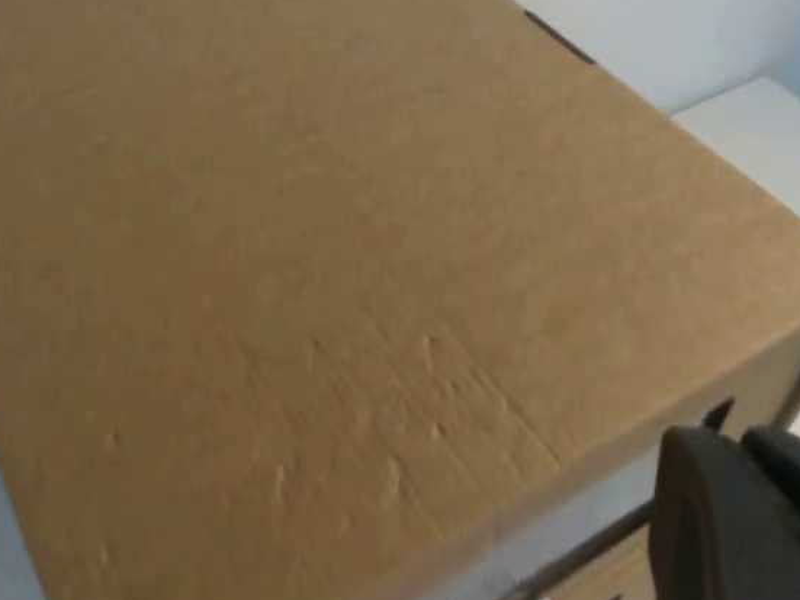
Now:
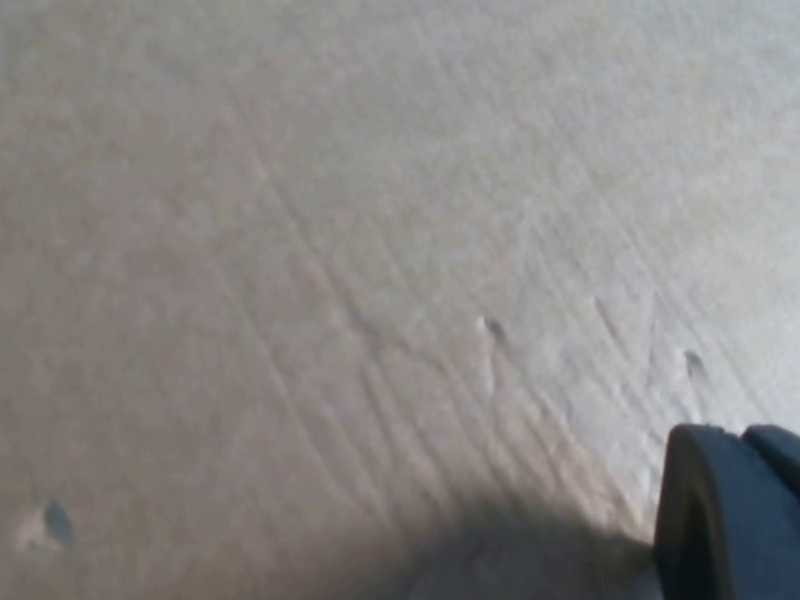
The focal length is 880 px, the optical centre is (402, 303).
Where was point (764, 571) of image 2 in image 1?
on the gripper
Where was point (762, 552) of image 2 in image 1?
on the gripper
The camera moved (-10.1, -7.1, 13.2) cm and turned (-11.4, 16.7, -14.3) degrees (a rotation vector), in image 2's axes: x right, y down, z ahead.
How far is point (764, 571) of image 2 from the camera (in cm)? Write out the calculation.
Same point in image 1: it moves with the camera, so can't triangulate
Estimated depth ≈ 8.2 cm
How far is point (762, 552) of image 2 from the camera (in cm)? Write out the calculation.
Same point in image 1: it moves with the camera, so can't triangulate
Estimated depth ≈ 8.5 cm
